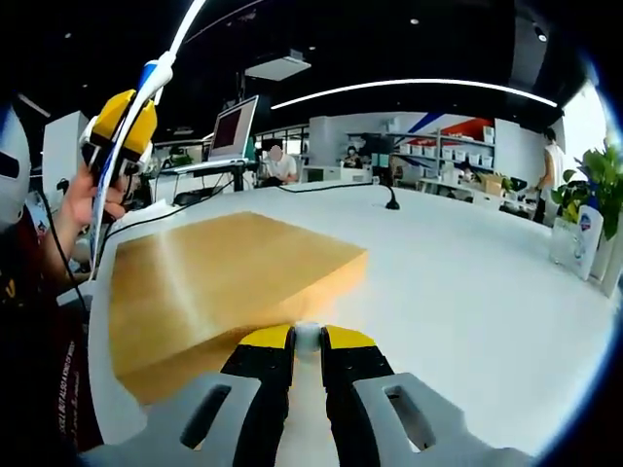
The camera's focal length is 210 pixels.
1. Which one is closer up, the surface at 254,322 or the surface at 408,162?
The surface at 254,322.
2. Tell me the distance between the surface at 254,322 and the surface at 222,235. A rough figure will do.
Roughly 14 cm.
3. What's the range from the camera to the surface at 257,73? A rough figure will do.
Roughly 294 cm.
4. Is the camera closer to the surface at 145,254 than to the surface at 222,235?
Yes.
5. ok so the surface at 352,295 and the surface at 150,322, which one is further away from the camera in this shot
The surface at 352,295.
